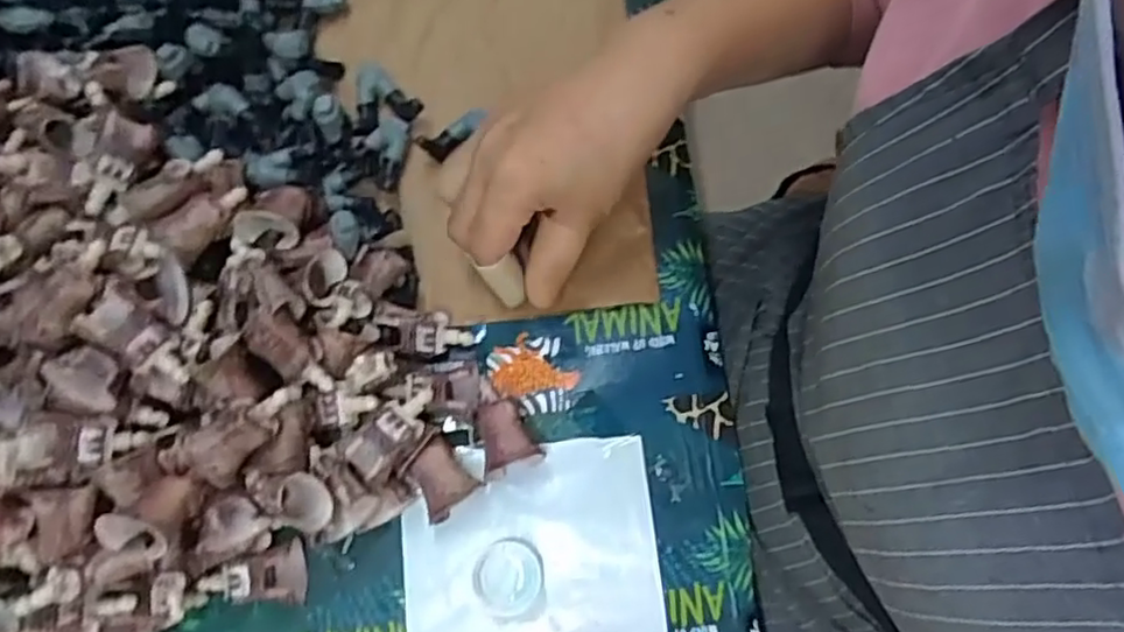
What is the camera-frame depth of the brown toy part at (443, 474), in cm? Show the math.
Edges: (419, 450), (462, 500)
Real size across the line of sight ≈ 3.2 cm
Apparent size = √((462 − 419)² + (500 − 450)²) = 66 px
Focal length ≈ 770 px
Distance from the camera = focal length × real size / apparent size = 770 × 3.2 / 66 = 37.3 cm
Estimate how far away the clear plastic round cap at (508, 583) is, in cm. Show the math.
Edges: (508, 537), (508, 620)
Real size across the line of sight ≈ 3.9 cm
Apparent size = 620 − 537 = 83 px
Distance from the camera = focal length × real size / apparent size = 770 × 3.9 / 83 = 36.2 cm
